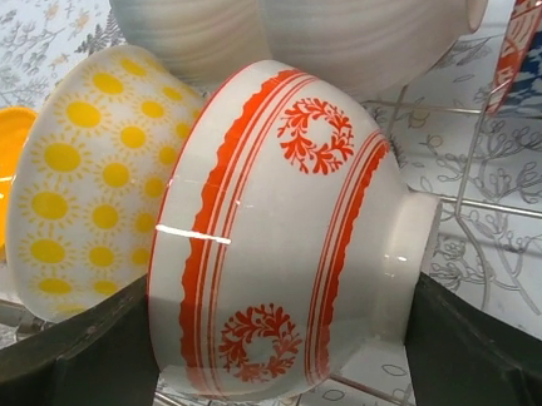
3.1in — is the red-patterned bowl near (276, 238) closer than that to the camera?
no

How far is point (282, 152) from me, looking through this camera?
4.8in

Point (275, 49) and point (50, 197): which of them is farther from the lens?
point (275, 49)

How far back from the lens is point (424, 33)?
7.0in

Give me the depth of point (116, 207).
6.4in

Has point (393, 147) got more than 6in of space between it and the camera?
yes

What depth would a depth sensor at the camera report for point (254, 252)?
4.6in

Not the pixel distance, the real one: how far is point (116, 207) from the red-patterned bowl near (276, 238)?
2.8in

